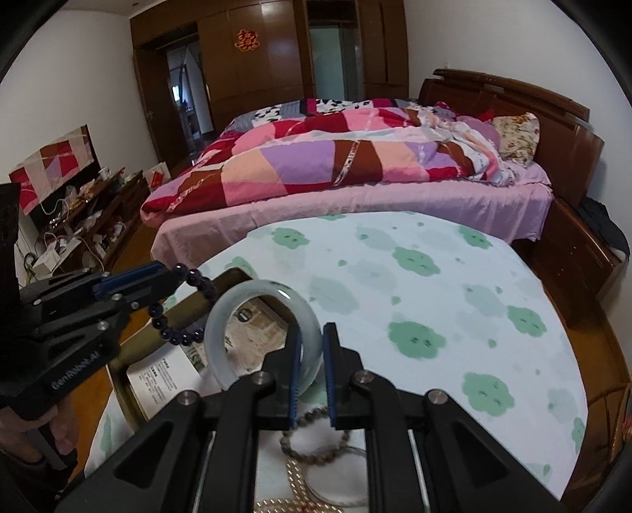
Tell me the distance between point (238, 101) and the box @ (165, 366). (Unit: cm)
roughly 316.4cm
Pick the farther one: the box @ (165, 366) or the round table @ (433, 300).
the round table
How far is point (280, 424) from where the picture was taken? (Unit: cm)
roughly 6.5cm
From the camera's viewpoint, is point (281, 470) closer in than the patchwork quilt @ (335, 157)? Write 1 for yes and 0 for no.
1
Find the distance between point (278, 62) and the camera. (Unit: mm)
roughly 2104mm
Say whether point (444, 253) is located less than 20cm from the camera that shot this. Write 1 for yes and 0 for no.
0
